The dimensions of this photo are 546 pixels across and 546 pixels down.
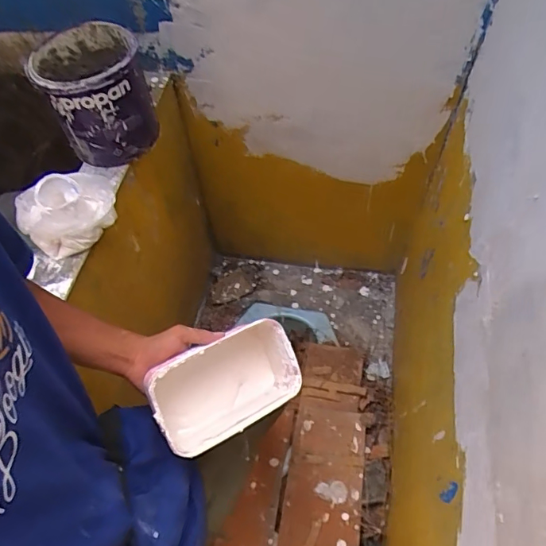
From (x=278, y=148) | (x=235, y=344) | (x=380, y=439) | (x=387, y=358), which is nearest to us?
(x=235, y=344)

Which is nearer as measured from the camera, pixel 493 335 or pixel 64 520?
pixel 64 520

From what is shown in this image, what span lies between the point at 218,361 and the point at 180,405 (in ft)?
0.25

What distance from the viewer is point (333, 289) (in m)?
1.53

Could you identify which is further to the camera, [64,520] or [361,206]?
[361,206]

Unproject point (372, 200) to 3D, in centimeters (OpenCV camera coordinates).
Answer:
(27.9, -20.4, 130.2)

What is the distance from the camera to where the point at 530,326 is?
52.6 cm

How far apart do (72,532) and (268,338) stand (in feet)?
1.06

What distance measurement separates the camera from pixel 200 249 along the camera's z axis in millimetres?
1384

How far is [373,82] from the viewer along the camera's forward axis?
3.340ft

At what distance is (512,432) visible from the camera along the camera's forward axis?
537mm

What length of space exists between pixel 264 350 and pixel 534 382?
32.5 cm

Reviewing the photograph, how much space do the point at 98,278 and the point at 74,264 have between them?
7.7 cm

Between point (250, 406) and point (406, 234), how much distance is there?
2.847 ft

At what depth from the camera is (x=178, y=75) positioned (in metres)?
1.00

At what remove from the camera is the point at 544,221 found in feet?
1.71

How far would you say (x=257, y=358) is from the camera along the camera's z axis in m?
0.66

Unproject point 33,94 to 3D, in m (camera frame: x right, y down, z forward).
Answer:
(-0.585, -0.435, 1.096)

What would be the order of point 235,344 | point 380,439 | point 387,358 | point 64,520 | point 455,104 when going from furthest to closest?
1. point 387,358
2. point 380,439
3. point 455,104
4. point 235,344
5. point 64,520

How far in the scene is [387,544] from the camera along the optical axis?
1165 mm

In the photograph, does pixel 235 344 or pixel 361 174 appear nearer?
pixel 235 344

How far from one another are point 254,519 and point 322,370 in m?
0.42

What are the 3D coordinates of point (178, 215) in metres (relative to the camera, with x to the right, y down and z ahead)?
(-0.240, -0.145, 1.158)
